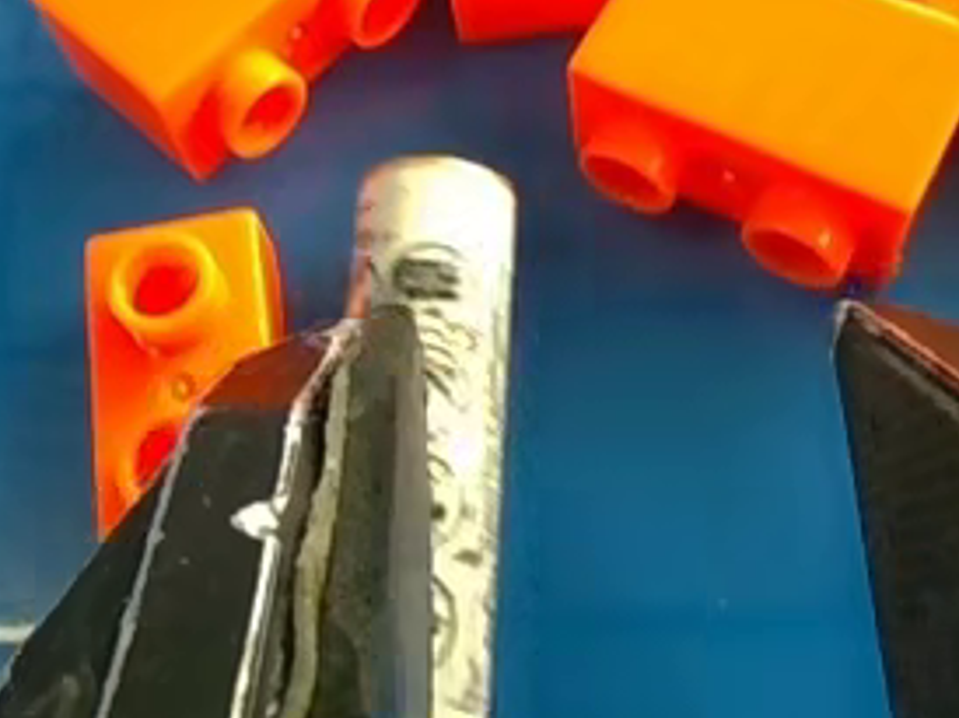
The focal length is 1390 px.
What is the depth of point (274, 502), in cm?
6.9
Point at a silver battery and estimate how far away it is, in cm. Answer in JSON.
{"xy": [432, 250], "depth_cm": 10.7}
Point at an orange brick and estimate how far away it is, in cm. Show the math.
Pixel: (750, 85)
Endpoints: (593, 29), (934, 175)
Size in pixels = sqrt((934 - 593)^2 + (175 - 29)^2) = 371 px
True size ≈ 3.1 cm
Depth = focal length * true size / size in pixels = 1390 * 3.1 / 371 = 11.6 cm
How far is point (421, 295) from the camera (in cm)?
10.7
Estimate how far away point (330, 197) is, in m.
0.131
